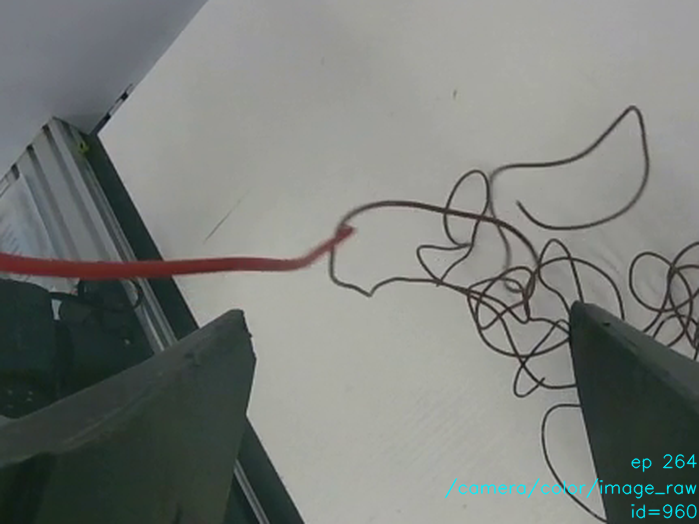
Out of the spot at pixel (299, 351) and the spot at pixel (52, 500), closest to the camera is the spot at pixel (52, 500).
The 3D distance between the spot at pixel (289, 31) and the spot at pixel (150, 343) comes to 11 inches.
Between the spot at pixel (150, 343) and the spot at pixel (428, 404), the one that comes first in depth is the spot at pixel (428, 404).
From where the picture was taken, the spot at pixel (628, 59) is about 15 inches away.
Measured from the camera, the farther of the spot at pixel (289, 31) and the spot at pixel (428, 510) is the spot at pixel (289, 31).
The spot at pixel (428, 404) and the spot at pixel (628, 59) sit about 10 inches from each other.
